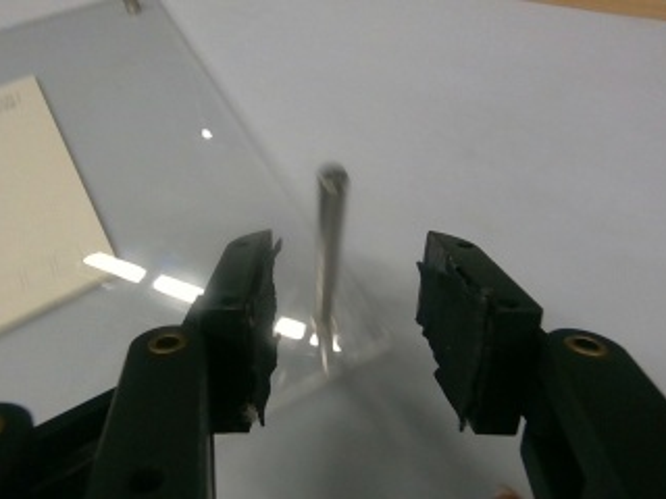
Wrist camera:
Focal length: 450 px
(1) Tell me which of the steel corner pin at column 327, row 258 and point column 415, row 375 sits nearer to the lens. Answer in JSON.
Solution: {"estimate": "point column 415, row 375"}
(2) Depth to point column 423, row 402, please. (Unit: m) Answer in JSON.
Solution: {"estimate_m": 0.132}
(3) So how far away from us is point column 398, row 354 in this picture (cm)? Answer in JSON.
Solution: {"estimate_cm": 14.0}
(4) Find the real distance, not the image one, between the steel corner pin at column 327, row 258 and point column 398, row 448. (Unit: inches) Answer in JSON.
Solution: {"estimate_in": 2.5}
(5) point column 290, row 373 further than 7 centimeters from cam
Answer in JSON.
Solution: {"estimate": true}
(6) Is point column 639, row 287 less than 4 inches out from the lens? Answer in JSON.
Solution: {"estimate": false}
